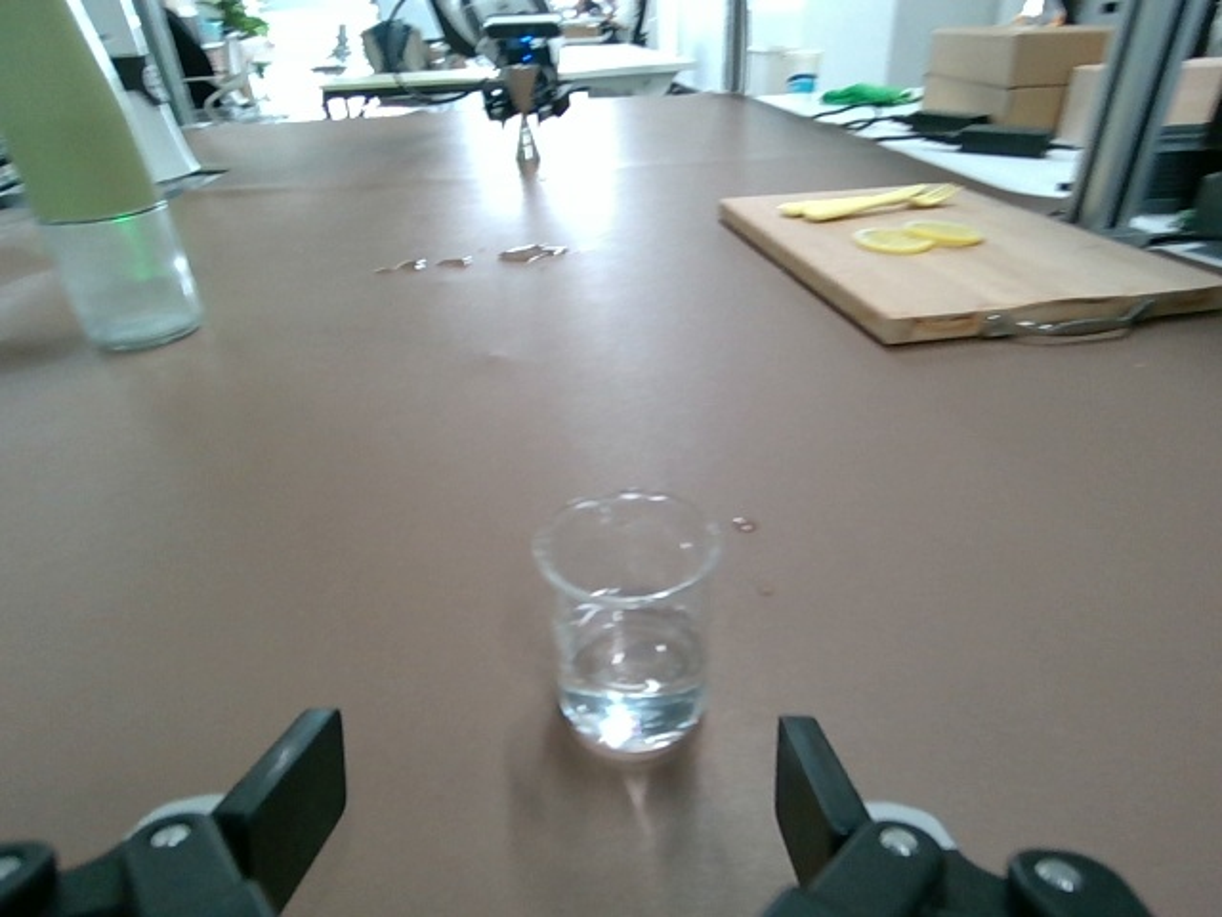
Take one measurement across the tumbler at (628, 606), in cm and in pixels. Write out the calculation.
True size ≈ 7.5 cm
Edge pixels: (628, 493), (628, 757)
Size in pixels = 757 - 493 = 264 px
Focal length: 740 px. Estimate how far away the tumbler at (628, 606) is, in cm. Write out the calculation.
Depth = focal length · true size / size in pixels = 740 · 7.5 / 264 = 21.0 cm
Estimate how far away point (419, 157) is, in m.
1.069
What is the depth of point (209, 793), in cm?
20.2
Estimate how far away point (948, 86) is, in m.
1.178
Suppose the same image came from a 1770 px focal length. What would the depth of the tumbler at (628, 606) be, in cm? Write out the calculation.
Depth = focal length · true size / size in pixels = 1770 · 7.5 / 264 = 50.3 cm
